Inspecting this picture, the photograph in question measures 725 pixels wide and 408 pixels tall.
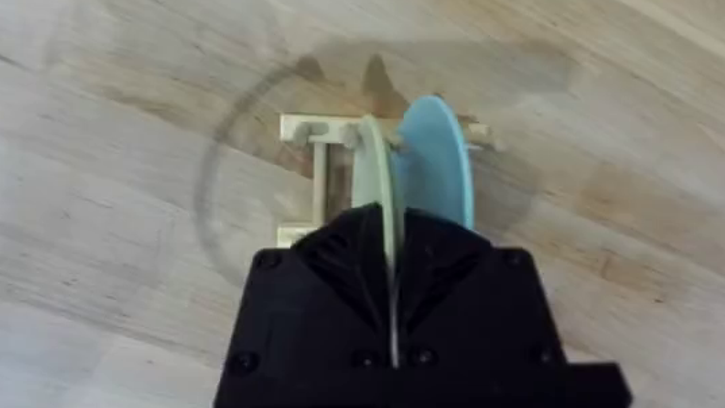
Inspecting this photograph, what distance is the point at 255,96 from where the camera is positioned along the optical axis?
297 millimetres

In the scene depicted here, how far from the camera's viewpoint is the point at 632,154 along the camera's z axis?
0.33 m

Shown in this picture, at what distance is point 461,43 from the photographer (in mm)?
302

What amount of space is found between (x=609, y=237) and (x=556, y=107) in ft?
0.33

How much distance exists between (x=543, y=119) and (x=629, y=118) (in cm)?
6.2

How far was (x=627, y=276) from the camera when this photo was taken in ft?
1.14

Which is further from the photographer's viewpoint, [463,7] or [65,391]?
[65,391]

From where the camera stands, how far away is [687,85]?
0.32m

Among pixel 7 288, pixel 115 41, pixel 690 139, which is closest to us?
pixel 115 41

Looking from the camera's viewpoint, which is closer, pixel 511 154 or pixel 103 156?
pixel 103 156

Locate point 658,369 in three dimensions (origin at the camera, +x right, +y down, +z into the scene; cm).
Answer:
(22.4, 12.5, 36.7)

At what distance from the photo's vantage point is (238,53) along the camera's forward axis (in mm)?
291

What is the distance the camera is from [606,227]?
33.8cm

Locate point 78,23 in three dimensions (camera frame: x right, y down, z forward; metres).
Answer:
(-0.158, -0.101, 0.279)

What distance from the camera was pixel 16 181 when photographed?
0.29 metres

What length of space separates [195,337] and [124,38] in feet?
0.61

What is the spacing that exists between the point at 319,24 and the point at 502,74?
11.9 centimetres

